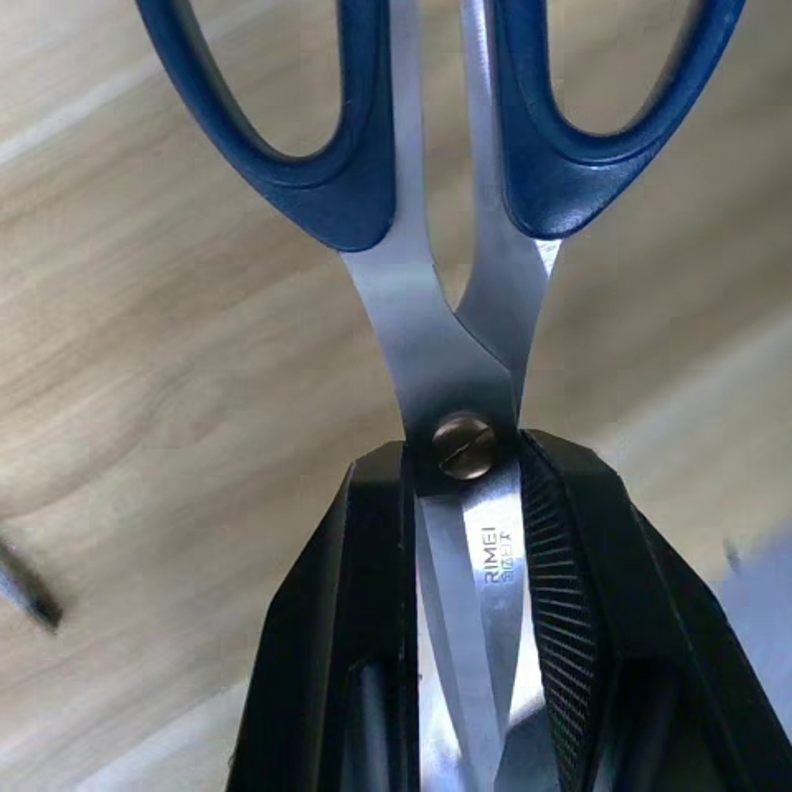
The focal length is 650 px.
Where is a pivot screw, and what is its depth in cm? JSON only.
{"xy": [464, 447], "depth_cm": 9.8}
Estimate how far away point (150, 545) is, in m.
0.150
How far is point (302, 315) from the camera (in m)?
0.151
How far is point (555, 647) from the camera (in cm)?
7.7
